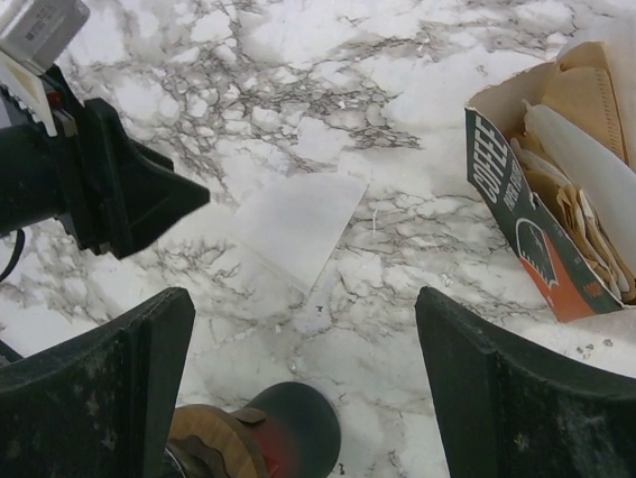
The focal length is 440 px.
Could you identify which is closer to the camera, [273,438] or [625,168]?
[625,168]

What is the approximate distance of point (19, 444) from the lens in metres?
0.06

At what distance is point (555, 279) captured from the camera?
27.3 centimetres

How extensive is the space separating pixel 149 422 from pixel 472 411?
7.9 cm

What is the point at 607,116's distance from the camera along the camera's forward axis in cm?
18.0

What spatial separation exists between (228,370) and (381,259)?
0.19 meters

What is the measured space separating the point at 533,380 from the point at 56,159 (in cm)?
25.1

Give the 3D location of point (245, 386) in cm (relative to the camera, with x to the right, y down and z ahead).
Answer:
(-7.0, 14.1, 42.0)

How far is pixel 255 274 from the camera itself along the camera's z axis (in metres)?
0.43

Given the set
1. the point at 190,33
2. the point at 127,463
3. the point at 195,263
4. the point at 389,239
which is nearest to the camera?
the point at 127,463

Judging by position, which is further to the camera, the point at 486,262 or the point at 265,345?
the point at 265,345

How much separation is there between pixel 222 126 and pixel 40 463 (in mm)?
442

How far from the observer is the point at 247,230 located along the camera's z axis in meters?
0.45

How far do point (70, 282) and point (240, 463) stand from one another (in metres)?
0.39

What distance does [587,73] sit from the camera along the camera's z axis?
0.586 feet

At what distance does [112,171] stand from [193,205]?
83 mm

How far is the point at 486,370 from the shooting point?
8.6 centimetres

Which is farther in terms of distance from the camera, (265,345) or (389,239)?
(265,345)

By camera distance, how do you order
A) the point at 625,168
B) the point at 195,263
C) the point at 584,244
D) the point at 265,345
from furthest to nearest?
the point at 195,263 → the point at 265,345 → the point at 584,244 → the point at 625,168

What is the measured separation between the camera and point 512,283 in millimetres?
343

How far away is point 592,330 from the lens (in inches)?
12.49

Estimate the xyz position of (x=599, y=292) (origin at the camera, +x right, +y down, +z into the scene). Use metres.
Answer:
(0.137, 0.026, 0.212)

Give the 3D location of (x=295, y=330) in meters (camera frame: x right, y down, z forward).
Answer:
(-0.021, 0.085, 0.408)
